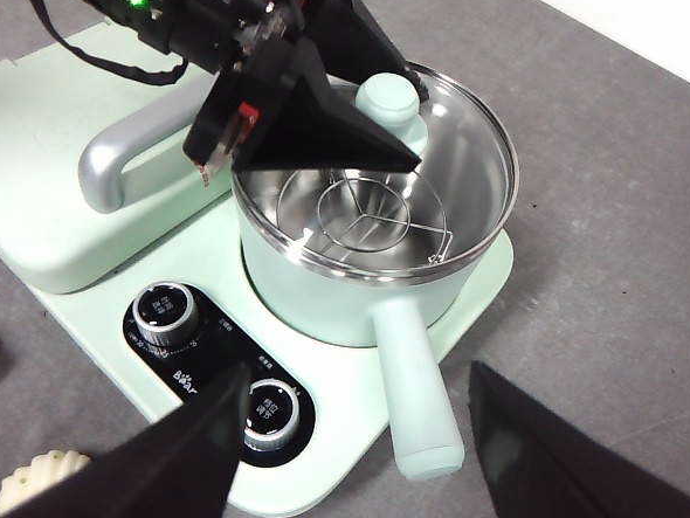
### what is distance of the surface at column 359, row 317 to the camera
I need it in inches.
I'd estimate 11.0 inches.

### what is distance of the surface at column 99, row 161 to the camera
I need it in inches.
I'd estimate 11.5 inches.

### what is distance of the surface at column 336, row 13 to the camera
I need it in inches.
I'd estimate 10.1 inches.

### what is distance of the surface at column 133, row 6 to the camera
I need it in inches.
I'd estimate 8.5 inches.

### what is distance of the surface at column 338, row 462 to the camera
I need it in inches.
I'd estimate 11.2 inches.

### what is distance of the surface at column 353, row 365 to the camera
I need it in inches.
I'd estimate 12.4 inches.

